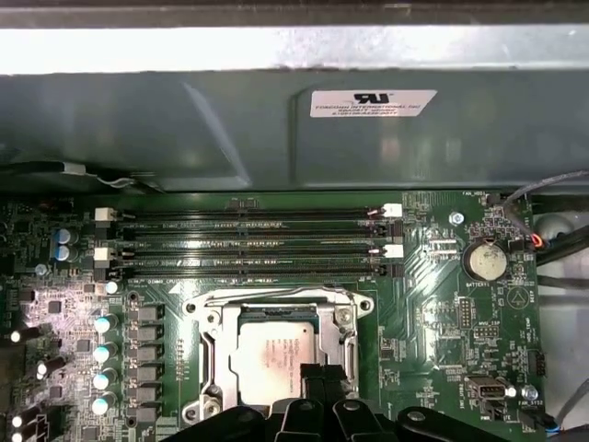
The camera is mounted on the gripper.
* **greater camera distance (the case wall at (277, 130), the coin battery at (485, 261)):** the coin battery
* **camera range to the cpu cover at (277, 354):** 18.7 cm
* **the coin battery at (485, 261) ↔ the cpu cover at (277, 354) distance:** 12.1 cm
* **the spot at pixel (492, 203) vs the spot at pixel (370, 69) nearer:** the spot at pixel (370, 69)
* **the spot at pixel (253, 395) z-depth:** 18.6 cm
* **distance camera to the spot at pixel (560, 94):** 8.7 cm
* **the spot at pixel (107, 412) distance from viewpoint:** 19.2 cm
